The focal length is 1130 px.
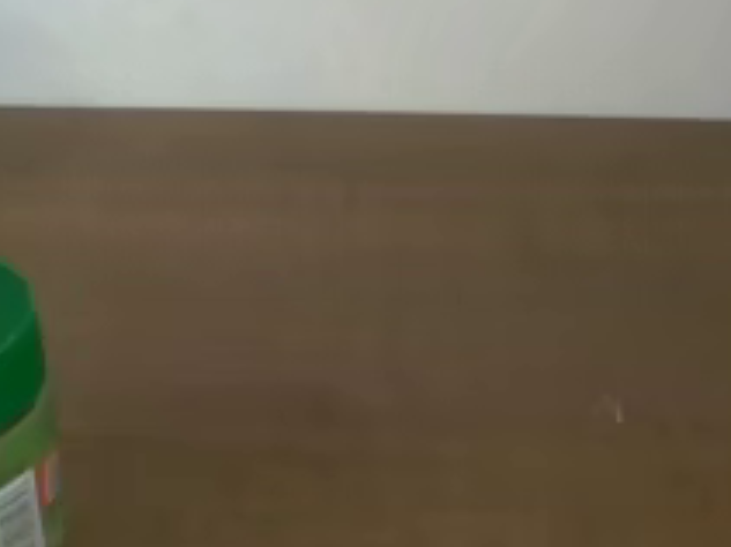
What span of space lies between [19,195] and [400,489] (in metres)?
0.265

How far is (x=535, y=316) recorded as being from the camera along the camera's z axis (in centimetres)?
45.7

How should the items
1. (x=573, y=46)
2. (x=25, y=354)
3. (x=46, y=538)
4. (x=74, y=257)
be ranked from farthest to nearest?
(x=573, y=46) > (x=74, y=257) > (x=46, y=538) > (x=25, y=354)

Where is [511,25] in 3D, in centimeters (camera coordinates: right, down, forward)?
(7.5, -13.2, 60.3)

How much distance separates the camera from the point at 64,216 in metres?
0.515

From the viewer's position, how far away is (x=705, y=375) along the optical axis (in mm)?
428

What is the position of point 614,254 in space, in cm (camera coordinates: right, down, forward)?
(10.6, -0.9, 50.1)

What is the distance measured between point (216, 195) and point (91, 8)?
5.64 inches

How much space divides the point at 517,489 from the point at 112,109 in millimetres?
360

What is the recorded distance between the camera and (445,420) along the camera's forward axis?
397 mm

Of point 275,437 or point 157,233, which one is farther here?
point 157,233

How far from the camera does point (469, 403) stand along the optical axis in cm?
40.6

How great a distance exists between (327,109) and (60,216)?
0.584 ft

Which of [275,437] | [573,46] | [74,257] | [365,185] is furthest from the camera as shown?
[573,46]

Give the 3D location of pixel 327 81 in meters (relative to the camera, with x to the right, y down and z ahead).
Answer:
(-0.022, -0.106, 0.619)

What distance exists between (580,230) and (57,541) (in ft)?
0.941

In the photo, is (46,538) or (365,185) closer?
(46,538)

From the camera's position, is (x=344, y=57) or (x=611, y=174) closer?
(x=611, y=174)

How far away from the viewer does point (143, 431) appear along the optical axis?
1.265ft

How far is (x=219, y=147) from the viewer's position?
0.584m

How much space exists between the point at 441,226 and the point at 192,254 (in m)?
0.114

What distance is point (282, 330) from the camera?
0.442 m

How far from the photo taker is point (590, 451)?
38.7cm
